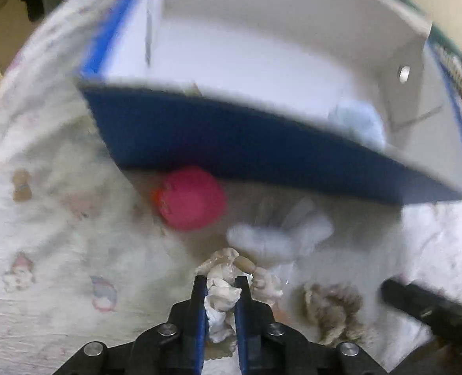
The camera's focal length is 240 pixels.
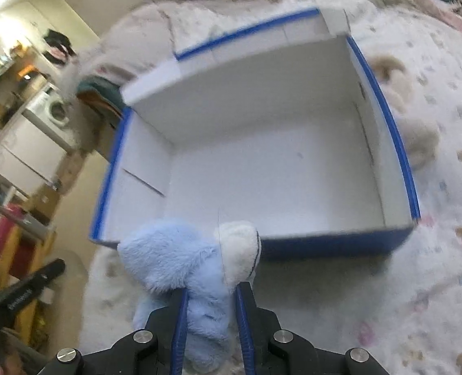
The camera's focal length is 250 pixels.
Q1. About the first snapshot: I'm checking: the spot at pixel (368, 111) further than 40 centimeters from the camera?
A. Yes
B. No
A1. B

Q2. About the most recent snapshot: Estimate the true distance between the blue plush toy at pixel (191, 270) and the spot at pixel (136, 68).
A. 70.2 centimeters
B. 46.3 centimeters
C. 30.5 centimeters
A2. A

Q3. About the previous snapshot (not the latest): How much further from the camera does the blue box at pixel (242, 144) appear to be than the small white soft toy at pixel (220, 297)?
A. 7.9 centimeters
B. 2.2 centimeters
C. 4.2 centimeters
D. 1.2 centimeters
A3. B

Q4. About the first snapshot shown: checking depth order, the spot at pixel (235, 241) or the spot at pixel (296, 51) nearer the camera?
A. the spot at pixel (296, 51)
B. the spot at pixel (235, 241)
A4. B

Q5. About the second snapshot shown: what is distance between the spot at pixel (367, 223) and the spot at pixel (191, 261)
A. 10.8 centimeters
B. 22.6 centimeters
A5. B

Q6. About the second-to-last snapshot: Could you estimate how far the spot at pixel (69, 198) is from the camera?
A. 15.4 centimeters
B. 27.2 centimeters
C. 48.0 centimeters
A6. A

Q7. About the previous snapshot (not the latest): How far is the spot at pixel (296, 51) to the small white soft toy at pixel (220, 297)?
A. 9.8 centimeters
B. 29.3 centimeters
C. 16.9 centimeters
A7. B

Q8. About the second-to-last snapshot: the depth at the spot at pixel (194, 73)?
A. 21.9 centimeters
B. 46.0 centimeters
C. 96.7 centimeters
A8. A

